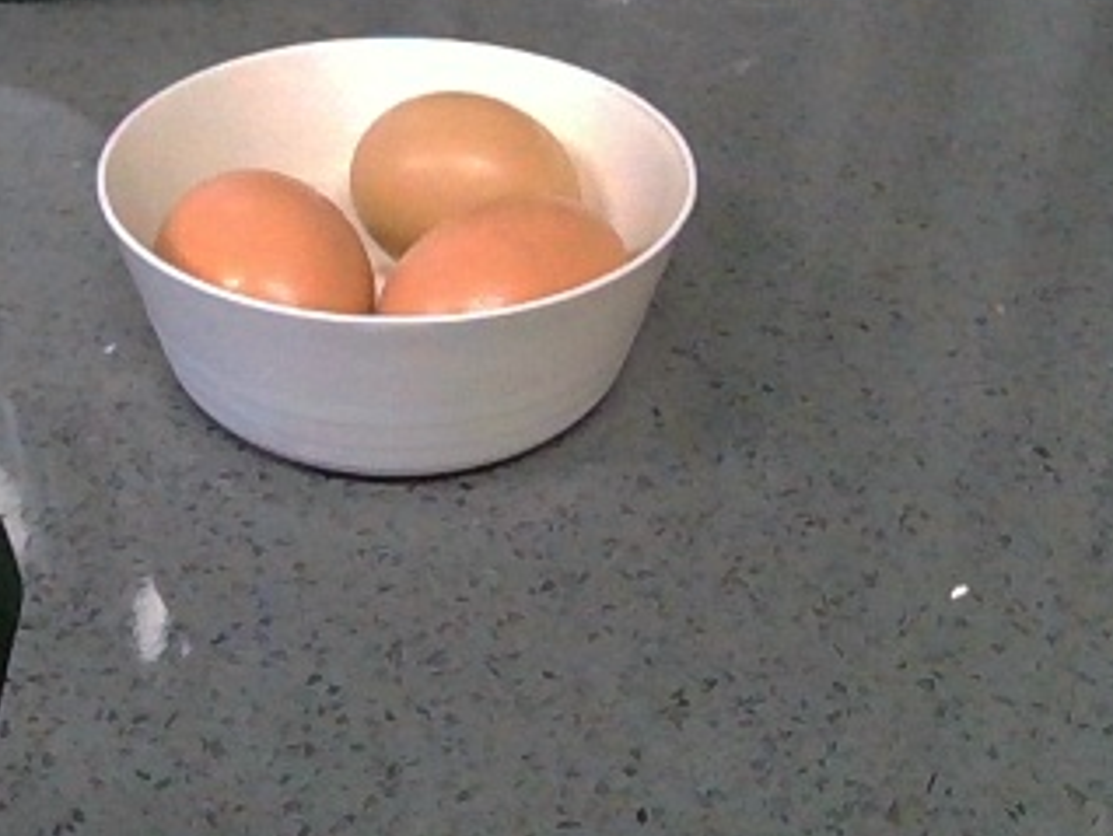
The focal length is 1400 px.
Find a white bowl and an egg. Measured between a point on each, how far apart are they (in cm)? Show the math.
White bowl: pixel (358, 397), depth ≈ 24.6 cm
Egg: pixel (250, 232), depth ≈ 26.8 cm
Difference across the image ≈ 3.7 cm
Depth difference = 26.8 − 24.6 = 2.2 cm
Straight-line distance = √(difference across the image² + depth difference²) = √(3.7² + 2.2²) = 4.3 cm
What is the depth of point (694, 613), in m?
0.241
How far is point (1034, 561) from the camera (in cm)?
25.4
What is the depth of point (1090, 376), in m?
0.304
